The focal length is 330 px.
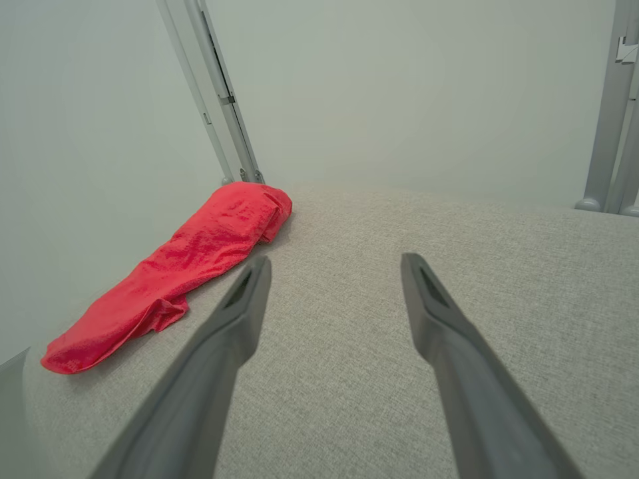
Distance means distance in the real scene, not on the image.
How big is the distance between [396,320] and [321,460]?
111 millimetres

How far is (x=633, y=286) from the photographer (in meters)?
0.23

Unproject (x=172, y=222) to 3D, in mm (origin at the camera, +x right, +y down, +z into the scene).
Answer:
(-476, -55, 1064)

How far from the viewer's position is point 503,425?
0.191 ft

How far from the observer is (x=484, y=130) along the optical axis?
0.64 m

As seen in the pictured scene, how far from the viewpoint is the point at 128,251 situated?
0.99 m

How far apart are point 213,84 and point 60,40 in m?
0.41

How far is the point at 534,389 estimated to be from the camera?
0.19 metres

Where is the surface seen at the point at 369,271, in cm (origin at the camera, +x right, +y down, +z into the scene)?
(4.9, 3.1, 31.8)

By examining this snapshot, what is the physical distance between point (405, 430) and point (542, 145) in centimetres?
60.4

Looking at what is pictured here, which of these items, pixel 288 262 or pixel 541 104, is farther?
pixel 541 104

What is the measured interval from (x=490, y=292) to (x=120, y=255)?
102.2cm

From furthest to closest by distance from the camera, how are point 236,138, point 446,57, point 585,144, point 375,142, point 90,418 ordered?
point 236,138 > point 375,142 > point 446,57 > point 585,144 > point 90,418

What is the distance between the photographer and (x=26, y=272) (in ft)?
2.71

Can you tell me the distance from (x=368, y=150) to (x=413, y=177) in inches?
5.53

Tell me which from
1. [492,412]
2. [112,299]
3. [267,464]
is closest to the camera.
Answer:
[492,412]

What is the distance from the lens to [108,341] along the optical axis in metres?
0.31

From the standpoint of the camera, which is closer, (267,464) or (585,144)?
(267,464)

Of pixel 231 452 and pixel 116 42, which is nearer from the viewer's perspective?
pixel 231 452

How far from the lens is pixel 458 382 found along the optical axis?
0.07 meters

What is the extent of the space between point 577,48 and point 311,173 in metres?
0.70

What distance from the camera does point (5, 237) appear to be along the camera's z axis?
782 mm

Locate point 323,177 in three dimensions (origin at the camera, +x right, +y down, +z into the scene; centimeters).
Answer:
(1.4, -19.0, 100.9)
